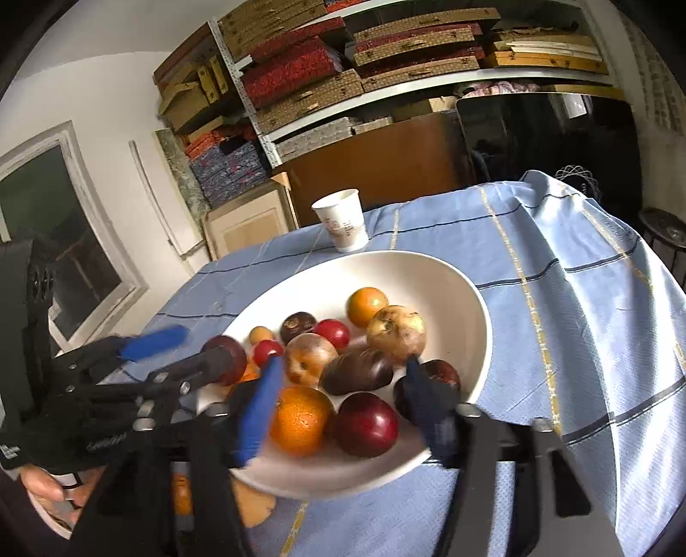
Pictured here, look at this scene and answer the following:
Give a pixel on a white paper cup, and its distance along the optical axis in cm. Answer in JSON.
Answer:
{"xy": [343, 218], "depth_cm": 37.9}

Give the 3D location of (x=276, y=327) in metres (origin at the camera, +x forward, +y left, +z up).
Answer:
(0.291, 0.078, -0.041)

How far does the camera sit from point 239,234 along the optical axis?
1.400 m

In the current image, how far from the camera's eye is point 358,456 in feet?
0.434

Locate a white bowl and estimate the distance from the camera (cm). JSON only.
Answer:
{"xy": [450, 274], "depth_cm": 22.0}

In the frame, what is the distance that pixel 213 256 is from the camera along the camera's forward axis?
1.517 metres

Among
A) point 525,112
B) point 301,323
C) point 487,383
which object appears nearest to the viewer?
point 487,383

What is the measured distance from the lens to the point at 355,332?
0.249m

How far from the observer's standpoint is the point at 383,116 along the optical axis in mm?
1057

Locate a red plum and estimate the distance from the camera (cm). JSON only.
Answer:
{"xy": [365, 423], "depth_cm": 13.0}

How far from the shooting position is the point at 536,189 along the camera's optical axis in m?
0.342

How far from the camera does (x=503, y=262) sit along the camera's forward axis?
0.256 m

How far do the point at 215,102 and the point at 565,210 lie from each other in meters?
1.698

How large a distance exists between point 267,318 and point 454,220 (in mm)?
305

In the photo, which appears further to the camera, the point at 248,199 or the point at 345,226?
the point at 248,199

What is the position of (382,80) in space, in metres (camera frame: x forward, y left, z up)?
(0.865, -0.164, 0.917)

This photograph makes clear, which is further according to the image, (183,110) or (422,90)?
(183,110)

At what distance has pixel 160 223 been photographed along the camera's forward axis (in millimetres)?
1240

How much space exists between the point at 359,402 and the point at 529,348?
0.451 feet

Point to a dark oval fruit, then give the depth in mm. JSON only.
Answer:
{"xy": [355, 370], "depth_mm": 160}

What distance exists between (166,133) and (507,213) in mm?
1865
